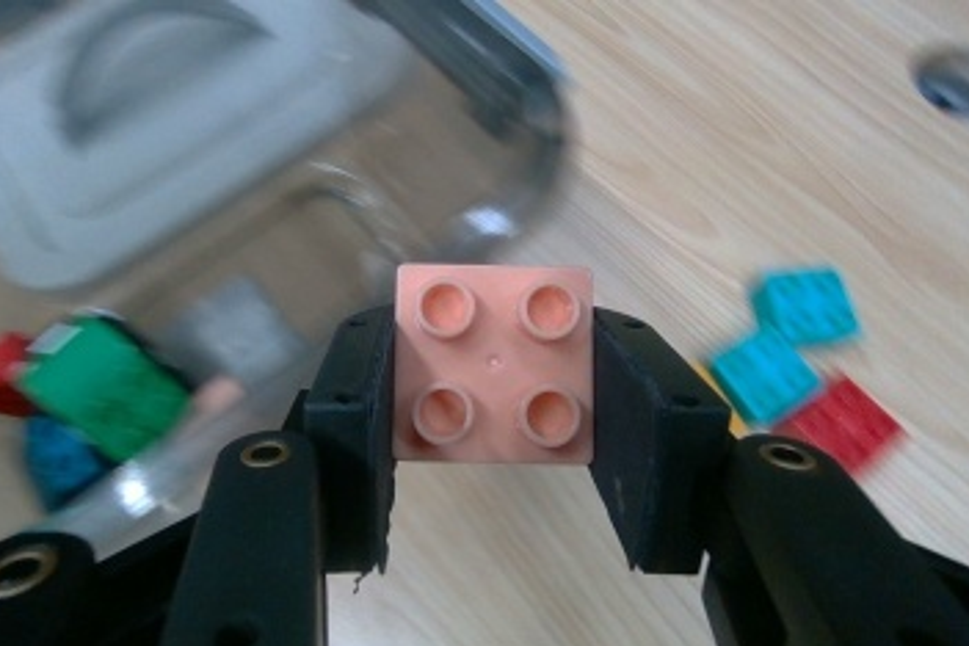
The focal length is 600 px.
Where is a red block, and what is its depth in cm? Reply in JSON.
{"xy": [843, 421], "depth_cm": 23.2}
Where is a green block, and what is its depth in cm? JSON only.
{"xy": [92, 379], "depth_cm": 22.1}
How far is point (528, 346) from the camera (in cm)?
10.5
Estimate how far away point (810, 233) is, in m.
0.284
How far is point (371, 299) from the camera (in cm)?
28.0
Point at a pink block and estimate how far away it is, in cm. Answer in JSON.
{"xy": [492, 338], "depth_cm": 10.5}
